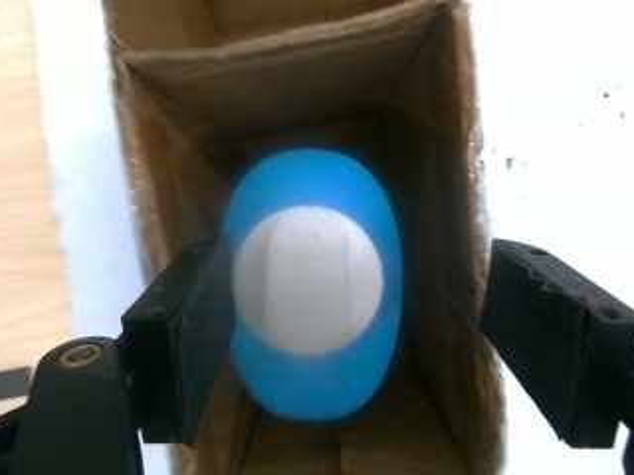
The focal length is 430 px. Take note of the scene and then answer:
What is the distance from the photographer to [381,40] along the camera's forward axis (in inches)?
5.29

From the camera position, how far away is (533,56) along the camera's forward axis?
0.915 ft

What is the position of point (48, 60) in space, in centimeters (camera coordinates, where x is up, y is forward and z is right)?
(12.1, 29.2, -18.4)

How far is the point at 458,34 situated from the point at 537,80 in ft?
0.65

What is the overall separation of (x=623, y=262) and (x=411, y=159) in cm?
19.8

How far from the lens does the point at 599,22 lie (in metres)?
0.28

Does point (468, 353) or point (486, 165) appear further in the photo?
point (486, 165)

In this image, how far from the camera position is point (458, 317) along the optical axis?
0.460 feet

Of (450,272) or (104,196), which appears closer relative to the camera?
(450,272)

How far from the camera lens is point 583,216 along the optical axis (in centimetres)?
28.3

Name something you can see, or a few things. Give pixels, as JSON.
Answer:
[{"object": "white cap", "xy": [310, 297]}]

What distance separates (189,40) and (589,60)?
9.89 inches

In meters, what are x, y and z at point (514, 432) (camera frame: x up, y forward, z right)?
(-0.134, 0.293, 0.135)

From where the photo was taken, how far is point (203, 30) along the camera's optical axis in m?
0.23

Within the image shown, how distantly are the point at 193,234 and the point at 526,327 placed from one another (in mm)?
116

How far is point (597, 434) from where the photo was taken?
71 mm

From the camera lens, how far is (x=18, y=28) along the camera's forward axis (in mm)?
298

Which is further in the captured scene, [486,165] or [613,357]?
[486,165]
